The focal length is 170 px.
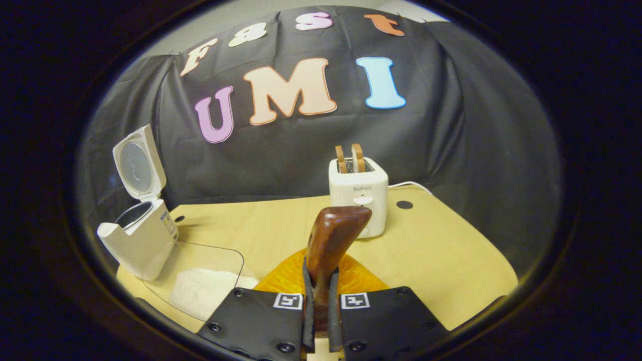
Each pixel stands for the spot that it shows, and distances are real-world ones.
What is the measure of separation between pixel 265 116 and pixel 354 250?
0.617m

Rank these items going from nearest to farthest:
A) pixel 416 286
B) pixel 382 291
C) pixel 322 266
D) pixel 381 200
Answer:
pixel 382 291 < pixel 322 266 < pixel 416 286 < pixel 381 200

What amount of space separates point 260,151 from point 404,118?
62.4 cm

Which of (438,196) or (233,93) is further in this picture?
(438,196)

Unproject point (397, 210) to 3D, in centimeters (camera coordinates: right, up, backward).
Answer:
(23.1, -8.8, -43.5)

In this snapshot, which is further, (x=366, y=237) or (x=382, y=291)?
(x=366, y=237)

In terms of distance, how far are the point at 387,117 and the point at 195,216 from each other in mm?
910

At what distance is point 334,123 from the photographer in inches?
23.06

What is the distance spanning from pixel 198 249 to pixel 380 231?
48.0cm

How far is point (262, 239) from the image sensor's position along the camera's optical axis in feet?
1.235

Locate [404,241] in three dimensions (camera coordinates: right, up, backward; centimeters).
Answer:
(19.3, -14.9, -31.3)

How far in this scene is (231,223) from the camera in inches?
17.51

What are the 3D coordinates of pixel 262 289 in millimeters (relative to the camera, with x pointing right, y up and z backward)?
(-34, -69, -70)

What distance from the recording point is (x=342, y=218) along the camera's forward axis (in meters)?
0.079

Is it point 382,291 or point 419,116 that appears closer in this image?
point 382,291

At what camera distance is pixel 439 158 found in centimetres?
58.2

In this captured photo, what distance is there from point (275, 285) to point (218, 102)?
32.04 inches

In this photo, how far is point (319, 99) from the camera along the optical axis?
55.3 cm

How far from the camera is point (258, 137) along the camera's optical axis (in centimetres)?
59.8

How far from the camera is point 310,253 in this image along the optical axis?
0.091 meters

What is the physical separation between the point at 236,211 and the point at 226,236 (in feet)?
0.504

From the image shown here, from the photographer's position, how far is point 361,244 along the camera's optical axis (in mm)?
333

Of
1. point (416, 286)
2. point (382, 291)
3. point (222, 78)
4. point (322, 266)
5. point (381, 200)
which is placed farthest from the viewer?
point (222, 78)
